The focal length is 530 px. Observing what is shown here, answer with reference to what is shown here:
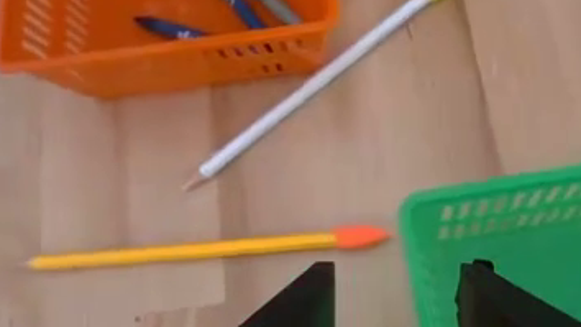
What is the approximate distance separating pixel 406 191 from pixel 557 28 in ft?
0.379

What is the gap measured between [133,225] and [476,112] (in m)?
0.178

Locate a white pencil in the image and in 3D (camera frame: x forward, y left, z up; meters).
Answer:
(325,76), at (0.271, -0.019, 0.044)

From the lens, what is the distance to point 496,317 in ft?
0.260

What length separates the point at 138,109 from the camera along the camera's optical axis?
0.956 feet

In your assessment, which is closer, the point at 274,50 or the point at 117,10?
the point at 274,50

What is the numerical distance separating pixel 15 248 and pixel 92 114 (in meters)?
0.078

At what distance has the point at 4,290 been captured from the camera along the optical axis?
0.275 metres

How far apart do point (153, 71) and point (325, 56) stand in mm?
85

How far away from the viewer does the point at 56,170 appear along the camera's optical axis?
0.951 ft

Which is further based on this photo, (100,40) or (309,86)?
(100,40)

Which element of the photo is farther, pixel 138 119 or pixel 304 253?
pixel 138 119

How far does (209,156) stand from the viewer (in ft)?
0.903

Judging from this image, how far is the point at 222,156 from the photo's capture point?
10.55 inches

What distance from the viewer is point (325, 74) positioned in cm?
27.1

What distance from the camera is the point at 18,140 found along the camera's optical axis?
0.983 feet

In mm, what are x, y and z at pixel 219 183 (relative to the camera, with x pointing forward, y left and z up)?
(270, 34, -10)

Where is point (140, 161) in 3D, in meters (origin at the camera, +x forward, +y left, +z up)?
(0.282, 0.075, 0.000)
